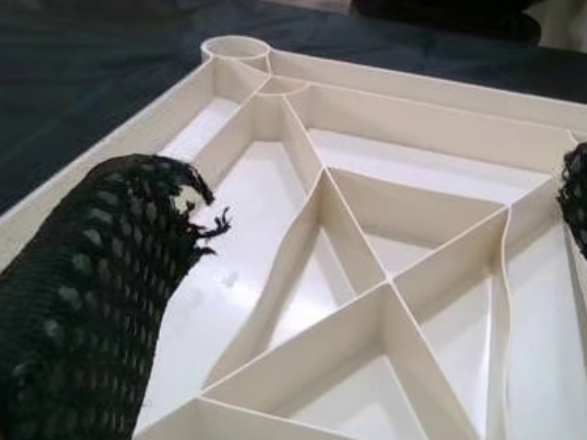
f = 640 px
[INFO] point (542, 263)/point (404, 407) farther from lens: point (542, 263)
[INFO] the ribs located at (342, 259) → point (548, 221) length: 12.3 cm
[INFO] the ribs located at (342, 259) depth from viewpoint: 28.9 cm
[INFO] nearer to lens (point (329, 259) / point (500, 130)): point (329, 259)
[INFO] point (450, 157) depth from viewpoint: 41.2 cm
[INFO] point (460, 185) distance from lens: 37.9 cm
